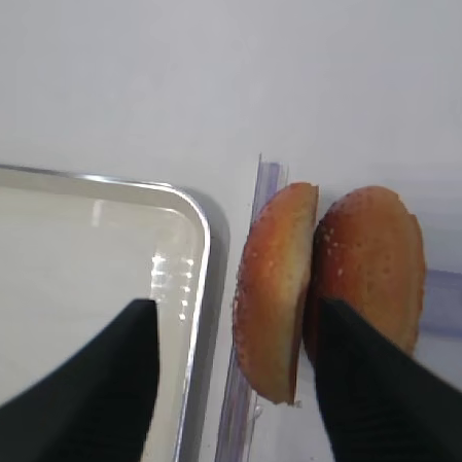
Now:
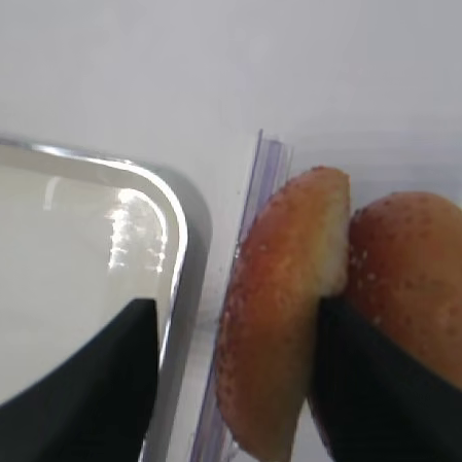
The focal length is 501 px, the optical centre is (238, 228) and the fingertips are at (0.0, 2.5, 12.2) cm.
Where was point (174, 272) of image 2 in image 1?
[201, 269]
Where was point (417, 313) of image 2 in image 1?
[363, 276]
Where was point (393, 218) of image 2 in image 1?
[350, 209]
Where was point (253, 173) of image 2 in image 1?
[256, 189]
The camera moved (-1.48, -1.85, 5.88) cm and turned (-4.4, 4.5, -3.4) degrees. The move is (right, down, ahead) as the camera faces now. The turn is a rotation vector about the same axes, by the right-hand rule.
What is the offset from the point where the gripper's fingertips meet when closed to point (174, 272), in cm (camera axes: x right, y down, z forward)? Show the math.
In image 1: (201, 269)
Lens distortion: small
Without the rotation = (201, 269) rotated by (4.4, -4.5, 3.4) degrees = (160, 227)
Shift in y = 227 - 272 = -45 px
Pixels from centre = 227 - 228 = -1 px
Depth = (focal length × move down - pixels from centre × move ahead) / shift = (501 × (-1.85) - (-1) × 5.88) / (-45) = (-926.85 - (-5.88)) / (-45) = -920.97 / (-45) = 20.5 cm
Right of the camera = (x - centre x) × depth / focal length = (174 - 238) × 20.5 / 501 = -2.6 cm
Down from the camera = (y - centre y) × depth / focal length = (272 - 228) × 20.5 / 501 = 1.8 cm
Offset = (right, down, depth) - fingertips = (-2.6, 1.8, 20.5) - (0.0, 2.5, 12.2) = (-2.6, -0.7, 8.3) cm
Between the fingers? no
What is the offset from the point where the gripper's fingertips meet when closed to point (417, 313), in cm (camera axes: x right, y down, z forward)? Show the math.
In image 1: (363, 276)
Lens distortion: small
Without the rotation = (363, 276) rotated by (4.4, -4.5, 3.4) degrees = (320, 243)
Shift in x = 320 - 417 = -97 px
Pixels from centre = 320 - 238 = 82 px
Depth = (focal length × move right - pixels from centre × move ahead) / shift = (501 × (-1.48) - 82 × 5.88) / (-97) = (-741.48 - 482.16) / (-97) = -1223.64 / (-97) = 12.6 cm
Right of the camera = (x - centre x) × depth / focal length = (417 - 238) × 12.6 / 501 = 4.5 cm
Down from the camera = (y - centre y) × depth / focal length = (313 - 228) × 12.6 / 501 = 2.1 cm
Offset = (right, down, depth) - fingertips = (4.5, 2.1, 12.6) - (0.0, 2.5, 12.2) = (4.5, -0.4, 0.4) cm
Between the fingers? maybe
